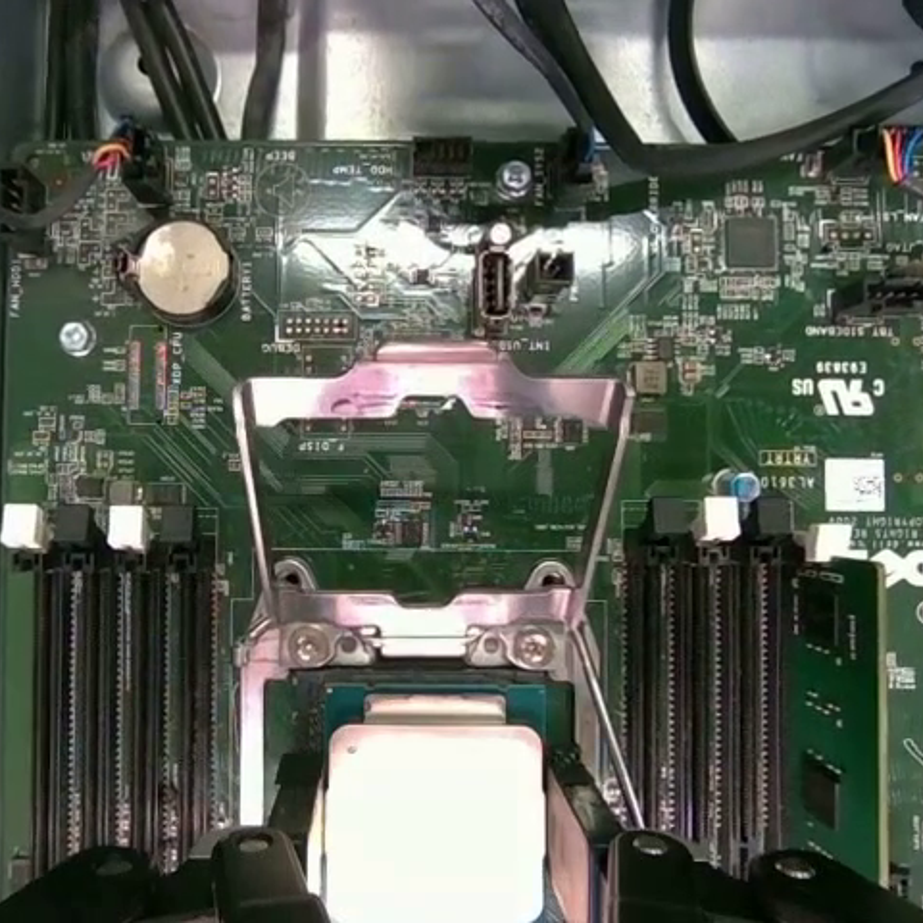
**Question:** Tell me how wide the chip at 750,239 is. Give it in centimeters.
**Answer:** Roughly 1.2 centimeters.

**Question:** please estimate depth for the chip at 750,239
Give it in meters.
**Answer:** About 0.166 meters from the camera.

